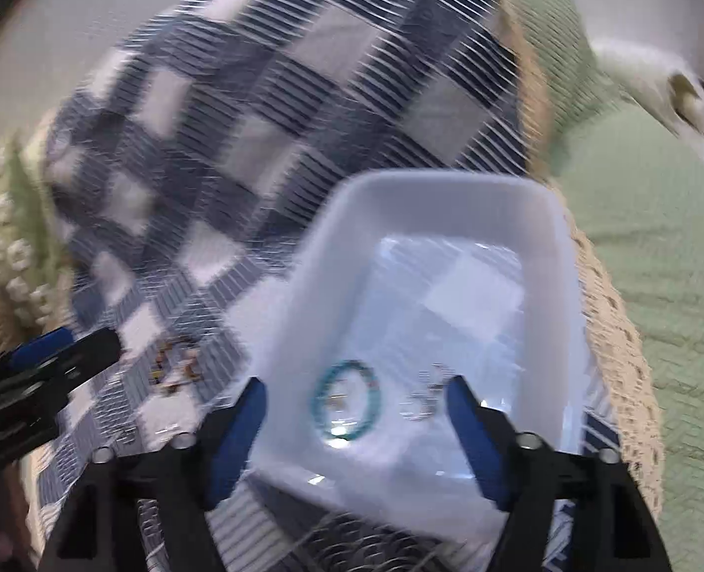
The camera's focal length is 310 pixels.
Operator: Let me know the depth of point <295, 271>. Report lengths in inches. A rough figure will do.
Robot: Estimated at 9 inches.
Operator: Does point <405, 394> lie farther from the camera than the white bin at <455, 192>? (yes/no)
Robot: no
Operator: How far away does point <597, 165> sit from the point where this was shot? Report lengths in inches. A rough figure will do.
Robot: It's 9 inches away.
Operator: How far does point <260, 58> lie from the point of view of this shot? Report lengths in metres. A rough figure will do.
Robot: The camera is 0.24 metres from point <260, 58>.
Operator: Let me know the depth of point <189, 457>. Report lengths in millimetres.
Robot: Roughly 65 millimetres from the viewpoint.
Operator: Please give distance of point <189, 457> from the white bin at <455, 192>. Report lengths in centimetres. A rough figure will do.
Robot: approx 29 centimetres
